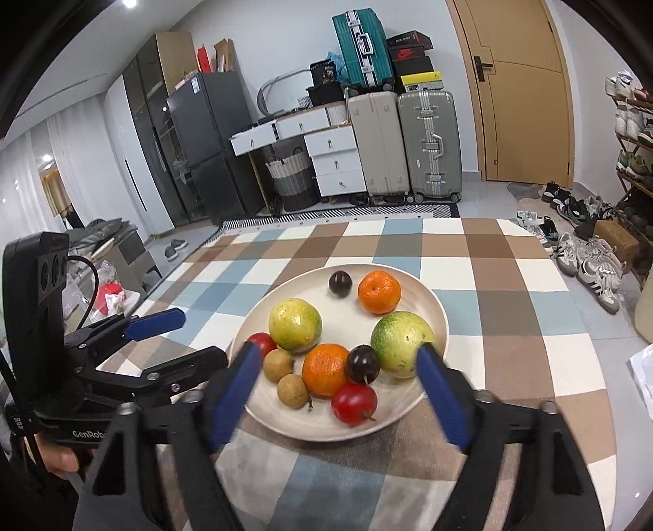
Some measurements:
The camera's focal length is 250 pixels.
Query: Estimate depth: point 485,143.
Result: about 1.49 meters
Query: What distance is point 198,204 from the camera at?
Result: about 2.32 meters
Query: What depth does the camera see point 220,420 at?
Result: about 0.06 meters
